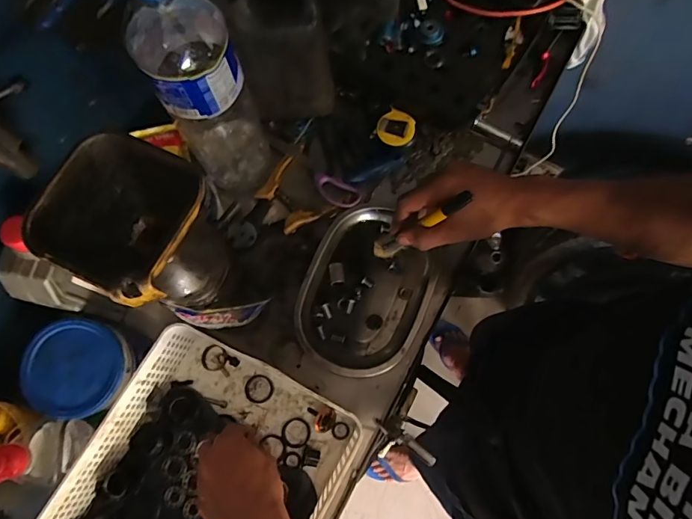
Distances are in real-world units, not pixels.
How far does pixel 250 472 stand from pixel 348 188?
1.191 feet

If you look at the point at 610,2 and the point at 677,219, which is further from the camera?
the point at 610,2

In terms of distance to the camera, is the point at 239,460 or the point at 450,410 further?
the point at 450,410

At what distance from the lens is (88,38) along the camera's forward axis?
43.3 centimetres

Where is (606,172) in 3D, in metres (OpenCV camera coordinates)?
(0.642, -0.213, 1.095)

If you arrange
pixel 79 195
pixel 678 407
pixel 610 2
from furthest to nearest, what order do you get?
pixel 610 2, pixel 79 195, pixel 678 407

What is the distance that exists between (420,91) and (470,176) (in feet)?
0.671

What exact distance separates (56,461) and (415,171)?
0.538 meters

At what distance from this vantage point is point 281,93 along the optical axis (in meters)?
0.612

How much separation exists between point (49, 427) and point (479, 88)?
2.079 feet

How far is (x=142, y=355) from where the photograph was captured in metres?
0.522

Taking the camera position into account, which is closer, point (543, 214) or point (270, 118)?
point (543, 214)

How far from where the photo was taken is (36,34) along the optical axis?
1.337ft

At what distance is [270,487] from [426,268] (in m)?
0.318

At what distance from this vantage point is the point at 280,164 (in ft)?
2.069

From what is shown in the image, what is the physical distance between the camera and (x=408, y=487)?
123.9 centimetres

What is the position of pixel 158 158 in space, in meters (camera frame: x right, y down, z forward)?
(-0.120, -0.065, 0.301)

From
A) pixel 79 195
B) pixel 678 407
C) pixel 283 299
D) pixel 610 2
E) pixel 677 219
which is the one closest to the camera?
pixel 678 407

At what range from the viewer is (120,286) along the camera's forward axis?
0.269m

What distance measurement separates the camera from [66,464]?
465mm

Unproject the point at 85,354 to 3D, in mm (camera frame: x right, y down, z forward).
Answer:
(-268, 99, 472)

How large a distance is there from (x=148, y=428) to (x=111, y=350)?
11.5 centimetres

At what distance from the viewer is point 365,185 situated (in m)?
0.616
